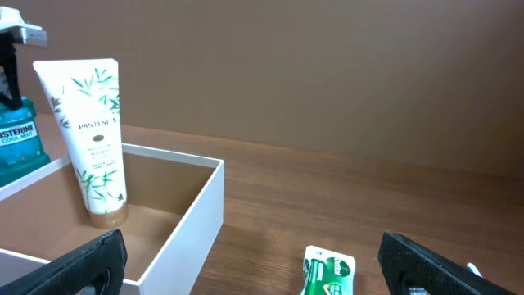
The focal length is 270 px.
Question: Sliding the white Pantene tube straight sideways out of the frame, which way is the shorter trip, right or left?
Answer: Left.

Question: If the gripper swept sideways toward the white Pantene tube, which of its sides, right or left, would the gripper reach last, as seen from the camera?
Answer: Left.

